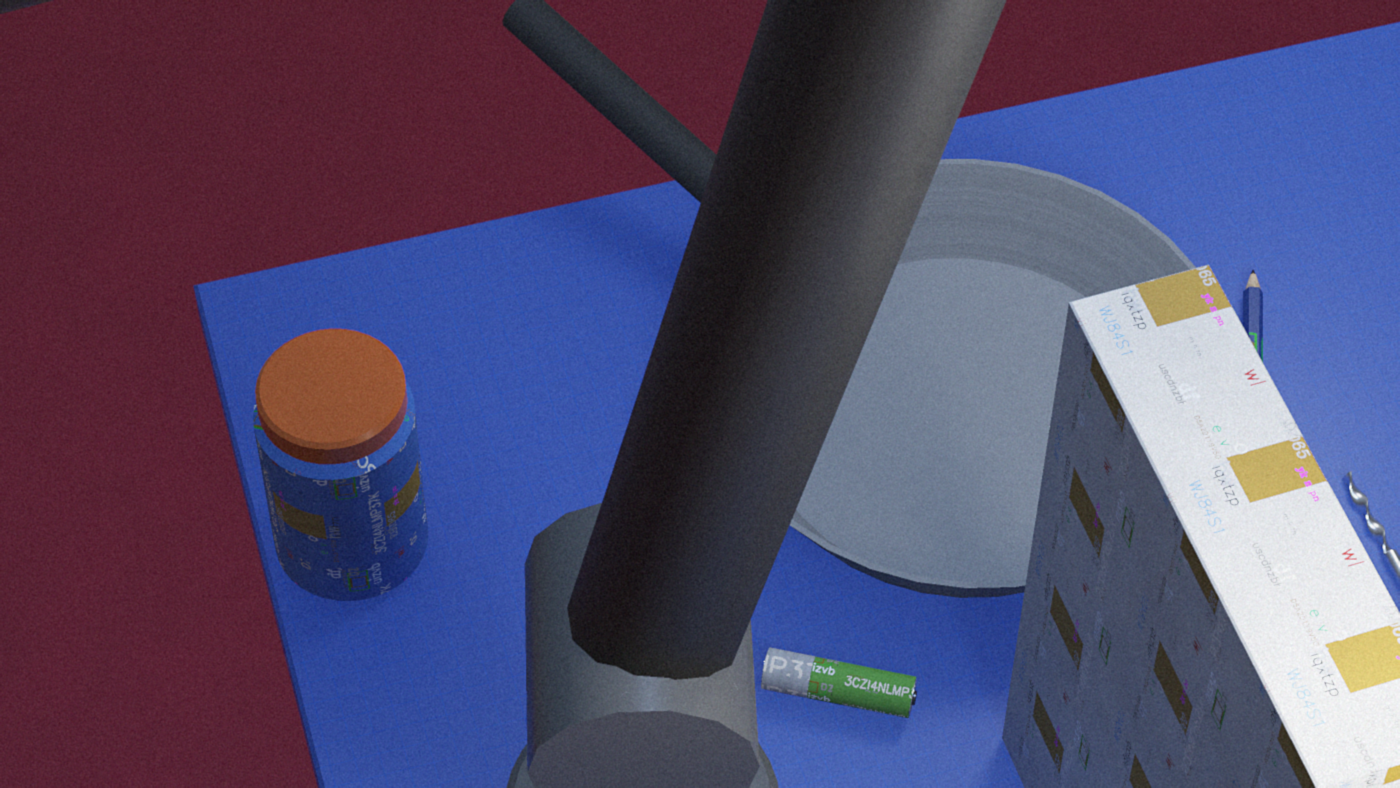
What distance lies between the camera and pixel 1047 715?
1.344 m

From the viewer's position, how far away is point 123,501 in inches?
93.14

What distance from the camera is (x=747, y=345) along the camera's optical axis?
106.6 cm

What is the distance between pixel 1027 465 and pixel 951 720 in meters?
0.137

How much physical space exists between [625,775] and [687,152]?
1.284ft

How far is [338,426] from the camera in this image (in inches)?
54.03

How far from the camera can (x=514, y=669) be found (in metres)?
1.443

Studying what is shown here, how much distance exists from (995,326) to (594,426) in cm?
19.4

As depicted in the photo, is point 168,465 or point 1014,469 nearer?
point 1014,469

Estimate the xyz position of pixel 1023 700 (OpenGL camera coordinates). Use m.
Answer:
(0.134, -0.127, -1.374)

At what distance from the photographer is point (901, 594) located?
1.467 meters

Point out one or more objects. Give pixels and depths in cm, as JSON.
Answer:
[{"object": "jar", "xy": [341, 464], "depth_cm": 138.0}]

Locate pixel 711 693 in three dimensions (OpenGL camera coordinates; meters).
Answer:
(0.004, -0.111, -1.228)

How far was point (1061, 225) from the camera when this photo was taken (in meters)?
1.557

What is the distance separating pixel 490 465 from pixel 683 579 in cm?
34.8

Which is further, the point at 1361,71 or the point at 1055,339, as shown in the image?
the point at 1361,71

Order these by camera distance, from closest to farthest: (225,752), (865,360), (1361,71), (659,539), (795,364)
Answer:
(795,364)
(659,539)
(865,360)
(1361,71)
(225,752)

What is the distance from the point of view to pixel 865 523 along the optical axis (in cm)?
148.4
